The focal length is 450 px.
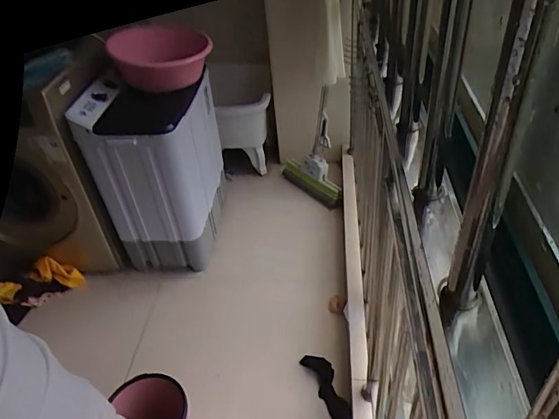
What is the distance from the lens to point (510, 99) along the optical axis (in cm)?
24.6

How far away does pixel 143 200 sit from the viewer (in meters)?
1.594

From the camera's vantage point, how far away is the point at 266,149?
254.9 centimetres

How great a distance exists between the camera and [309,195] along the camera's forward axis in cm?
214.1

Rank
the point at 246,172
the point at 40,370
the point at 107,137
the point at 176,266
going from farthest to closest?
the point at 246,172
the point at 176,266
the point at 107,137
the point at 40,370

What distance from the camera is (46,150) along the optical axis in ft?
4.626

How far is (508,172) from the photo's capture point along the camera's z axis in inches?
10.85

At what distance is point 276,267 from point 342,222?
35.5 centimetres

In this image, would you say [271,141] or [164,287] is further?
[271,141]

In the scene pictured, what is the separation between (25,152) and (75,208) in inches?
11.22

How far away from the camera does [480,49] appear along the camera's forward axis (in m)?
0.450

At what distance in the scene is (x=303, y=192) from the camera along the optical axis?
217.2 cm

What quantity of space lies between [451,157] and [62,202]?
4.978 ft

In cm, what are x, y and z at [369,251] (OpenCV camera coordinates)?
(30.6, 14.4, 154.4)

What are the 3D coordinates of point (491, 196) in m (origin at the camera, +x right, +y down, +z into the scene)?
(0.137, -0.008, 0.293)

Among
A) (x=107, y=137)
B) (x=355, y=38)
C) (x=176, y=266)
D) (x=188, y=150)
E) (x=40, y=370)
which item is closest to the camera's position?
(x=40, y=370)

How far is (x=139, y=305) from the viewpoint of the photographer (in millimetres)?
1817

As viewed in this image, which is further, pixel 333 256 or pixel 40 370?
pixel 333 256

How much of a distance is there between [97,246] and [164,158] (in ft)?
1.625

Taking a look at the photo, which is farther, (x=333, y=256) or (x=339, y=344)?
(x=333, y=256)

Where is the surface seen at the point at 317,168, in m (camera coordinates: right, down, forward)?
(0.171, -0.185, 2.052)

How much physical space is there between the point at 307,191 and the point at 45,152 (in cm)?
113.5

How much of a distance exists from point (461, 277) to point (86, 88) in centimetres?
137.3
